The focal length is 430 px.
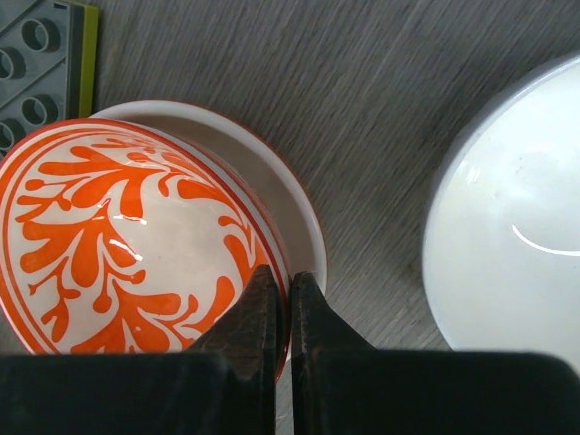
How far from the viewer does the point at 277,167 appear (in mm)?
156

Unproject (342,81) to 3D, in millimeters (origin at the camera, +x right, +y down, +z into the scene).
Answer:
(22, -57, 182)

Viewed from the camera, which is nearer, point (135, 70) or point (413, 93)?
point (413, 93)

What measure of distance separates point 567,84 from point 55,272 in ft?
0.641

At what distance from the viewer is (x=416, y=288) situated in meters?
0.204

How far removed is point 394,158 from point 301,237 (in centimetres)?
5.8

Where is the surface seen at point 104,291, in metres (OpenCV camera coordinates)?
(-0.076, 0.031, 0.178)

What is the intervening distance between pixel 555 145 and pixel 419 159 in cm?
5.1

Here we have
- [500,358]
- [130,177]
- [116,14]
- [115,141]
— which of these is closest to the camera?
[500,358]

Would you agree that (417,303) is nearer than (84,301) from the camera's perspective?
No

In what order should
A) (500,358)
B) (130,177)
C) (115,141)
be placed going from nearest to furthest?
(500,358) < (115,141) < (130,177)

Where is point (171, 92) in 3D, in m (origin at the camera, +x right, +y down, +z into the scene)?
(-0.054, -0.057, 0.199)

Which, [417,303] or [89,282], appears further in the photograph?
[417,303]

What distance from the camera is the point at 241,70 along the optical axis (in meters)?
0.189

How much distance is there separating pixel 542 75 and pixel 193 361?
113 millimetres

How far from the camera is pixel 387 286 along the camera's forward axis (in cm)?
20.7

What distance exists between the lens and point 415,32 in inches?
6.69

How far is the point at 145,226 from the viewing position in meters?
0.177

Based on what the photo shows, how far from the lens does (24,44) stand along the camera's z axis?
182mm

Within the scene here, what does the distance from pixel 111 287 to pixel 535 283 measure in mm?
174

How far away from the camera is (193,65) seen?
193mm

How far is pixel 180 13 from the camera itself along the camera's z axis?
18.7 centimetres

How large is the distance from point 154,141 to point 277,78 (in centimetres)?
7.8
